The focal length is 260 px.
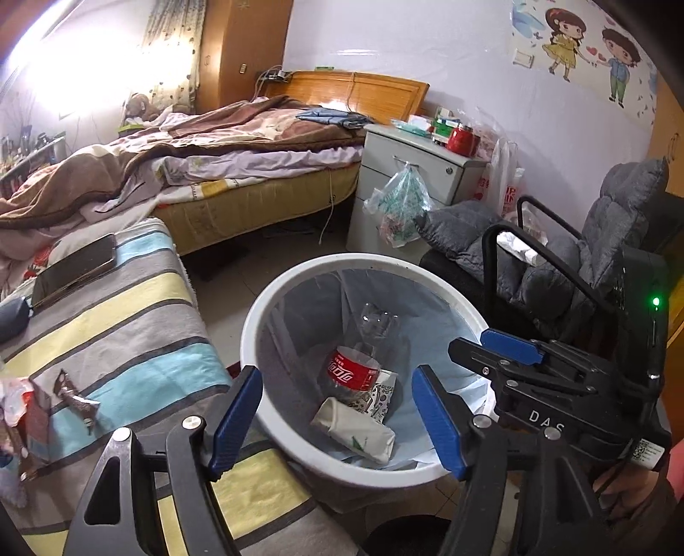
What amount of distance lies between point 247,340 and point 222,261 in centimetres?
91.9

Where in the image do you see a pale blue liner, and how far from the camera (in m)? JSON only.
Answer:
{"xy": [290, 335], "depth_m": 0.287}

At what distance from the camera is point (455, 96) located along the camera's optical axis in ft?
2.804

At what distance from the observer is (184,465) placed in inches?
2.08

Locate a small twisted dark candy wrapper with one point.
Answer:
(74, 397)

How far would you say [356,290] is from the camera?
0.311m

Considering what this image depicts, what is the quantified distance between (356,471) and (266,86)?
2328 mm

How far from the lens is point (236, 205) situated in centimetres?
70.4

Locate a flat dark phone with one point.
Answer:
(74, 267)

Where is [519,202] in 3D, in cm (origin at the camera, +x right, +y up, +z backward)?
(57.1, 31.1, -64.9)

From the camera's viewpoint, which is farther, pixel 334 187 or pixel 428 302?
pixel 334 187

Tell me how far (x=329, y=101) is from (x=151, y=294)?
1.583 meters

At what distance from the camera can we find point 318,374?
12.60 inches

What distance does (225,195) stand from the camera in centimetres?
66.6

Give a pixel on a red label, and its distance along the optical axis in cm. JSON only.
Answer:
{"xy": [354, 367], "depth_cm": 28.7}

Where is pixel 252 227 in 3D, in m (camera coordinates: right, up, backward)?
(-0.278, 0.232, -0.785)

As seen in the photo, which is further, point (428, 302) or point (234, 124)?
point (234, 124)

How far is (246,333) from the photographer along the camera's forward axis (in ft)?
0.657

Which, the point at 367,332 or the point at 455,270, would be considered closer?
the point at 367,332

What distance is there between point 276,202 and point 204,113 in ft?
6.120

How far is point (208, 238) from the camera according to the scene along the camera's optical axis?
0.700 meters
